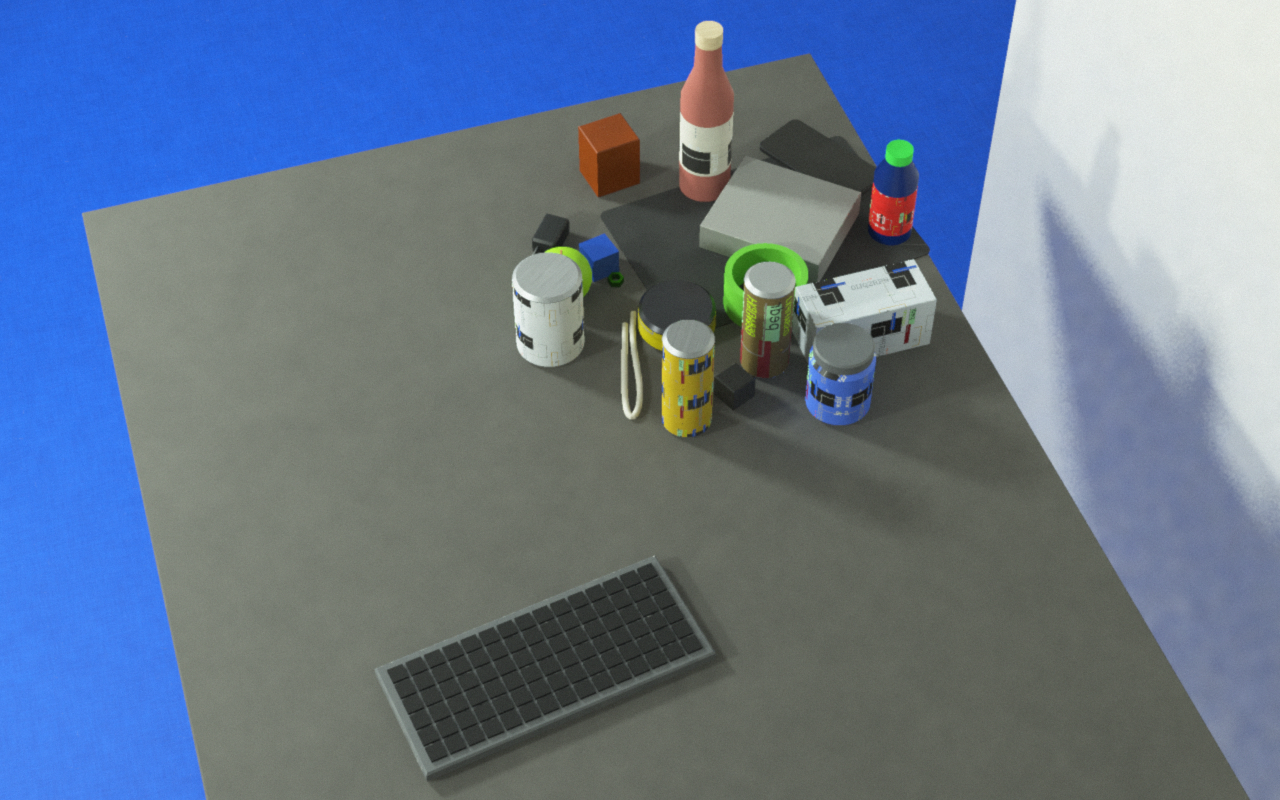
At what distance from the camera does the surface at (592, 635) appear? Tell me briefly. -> 1.94 metres, roughly.
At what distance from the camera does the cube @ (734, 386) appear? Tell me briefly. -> 2.13 metres, roughly.
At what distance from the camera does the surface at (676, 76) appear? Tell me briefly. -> 3.82 metres, roughly.
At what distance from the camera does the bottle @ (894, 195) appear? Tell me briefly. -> 2.25 metres, roughly.
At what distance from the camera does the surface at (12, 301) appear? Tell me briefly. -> 3.45 metres, roughly.
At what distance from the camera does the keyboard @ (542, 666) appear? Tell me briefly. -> 1.92 metres, roughly.
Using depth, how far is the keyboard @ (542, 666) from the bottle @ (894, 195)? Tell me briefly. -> Close to 0.69 metres.
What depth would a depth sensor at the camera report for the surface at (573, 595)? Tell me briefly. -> The depth is 1.97 metres.
